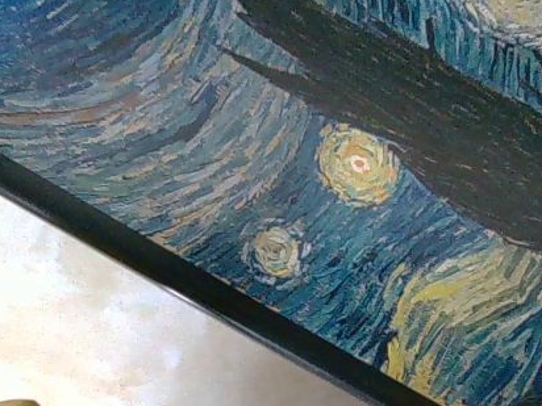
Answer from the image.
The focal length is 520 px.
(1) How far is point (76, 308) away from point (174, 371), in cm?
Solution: 3.5
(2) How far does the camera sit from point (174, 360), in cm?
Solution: 15.9
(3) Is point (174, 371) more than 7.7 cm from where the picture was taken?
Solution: yes
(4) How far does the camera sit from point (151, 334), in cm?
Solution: 16.0
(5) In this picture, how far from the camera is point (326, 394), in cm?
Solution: 16.5
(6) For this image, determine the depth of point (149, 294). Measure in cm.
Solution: 16.2
